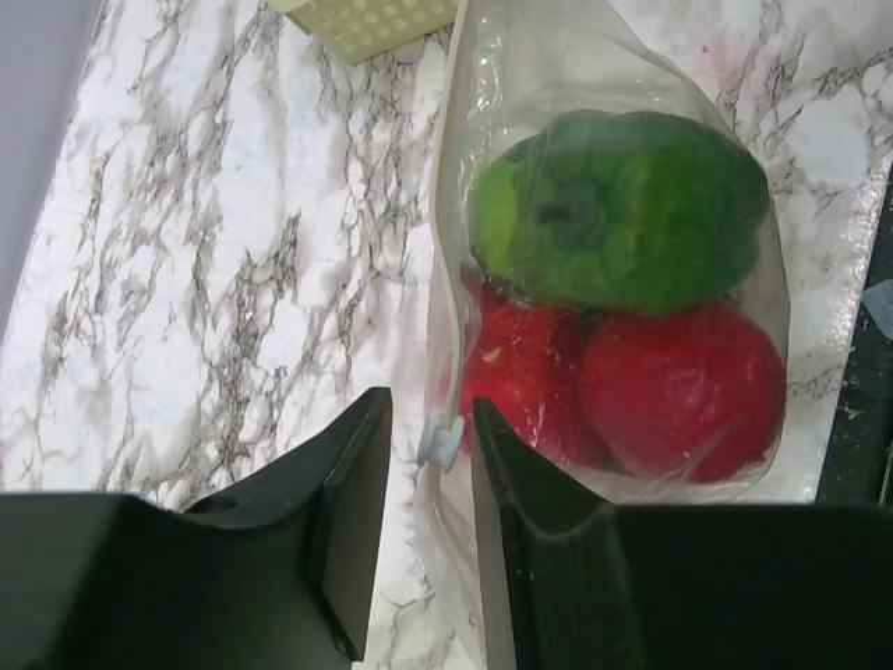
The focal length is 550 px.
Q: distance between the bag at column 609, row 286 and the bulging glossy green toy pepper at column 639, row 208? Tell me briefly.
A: Roughly 2.7 cm.
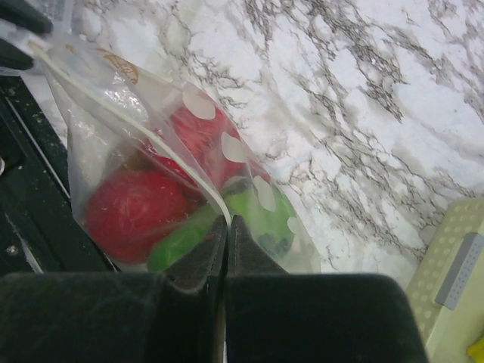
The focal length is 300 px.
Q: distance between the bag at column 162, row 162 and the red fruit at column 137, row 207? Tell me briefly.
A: Roughly 3.4 cm.
